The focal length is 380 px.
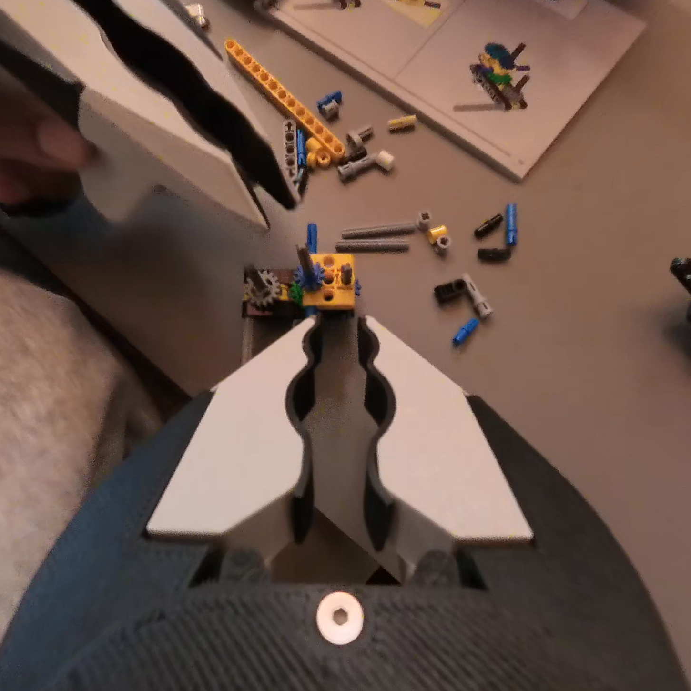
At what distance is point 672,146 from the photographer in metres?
0.217

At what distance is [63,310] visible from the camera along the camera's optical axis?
166 millimetres

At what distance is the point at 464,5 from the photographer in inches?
9.35

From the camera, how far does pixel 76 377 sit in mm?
157

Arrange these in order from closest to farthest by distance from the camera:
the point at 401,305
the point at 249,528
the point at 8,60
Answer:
the point at 249,528 < the point at 8,60 < the point at 401,305

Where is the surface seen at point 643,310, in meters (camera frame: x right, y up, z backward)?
(0.151, 0.017, -0.197)

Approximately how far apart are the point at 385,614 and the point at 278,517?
2.5cm

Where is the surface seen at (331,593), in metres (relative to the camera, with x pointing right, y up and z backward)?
(-0.002, -0.034, -0.052)

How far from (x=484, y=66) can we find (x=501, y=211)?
0.091 m

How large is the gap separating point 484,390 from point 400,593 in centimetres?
15.2

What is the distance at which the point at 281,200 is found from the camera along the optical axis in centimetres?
15.5

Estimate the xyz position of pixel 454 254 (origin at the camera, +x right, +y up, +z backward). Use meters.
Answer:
(0.058, 0.048, -0.207)

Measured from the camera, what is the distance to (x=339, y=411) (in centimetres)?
19.0

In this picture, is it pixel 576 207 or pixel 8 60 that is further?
pixel 576 207

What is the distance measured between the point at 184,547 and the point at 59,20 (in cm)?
15.5

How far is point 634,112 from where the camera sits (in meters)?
0.222

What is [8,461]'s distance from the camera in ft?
0.442

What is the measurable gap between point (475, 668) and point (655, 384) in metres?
0.199

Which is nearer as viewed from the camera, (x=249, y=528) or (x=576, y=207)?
(x=249, y=528)

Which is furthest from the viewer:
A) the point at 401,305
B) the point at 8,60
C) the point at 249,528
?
the point at 401,305

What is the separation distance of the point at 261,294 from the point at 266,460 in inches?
4.60

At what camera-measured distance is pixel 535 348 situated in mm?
194
